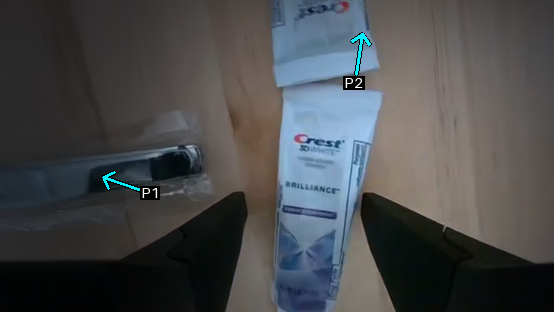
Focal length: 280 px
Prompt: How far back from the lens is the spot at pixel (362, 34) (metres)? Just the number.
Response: 0.094

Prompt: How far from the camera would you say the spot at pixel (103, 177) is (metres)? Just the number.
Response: 0.096

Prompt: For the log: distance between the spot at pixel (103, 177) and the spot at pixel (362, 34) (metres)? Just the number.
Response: 0.101

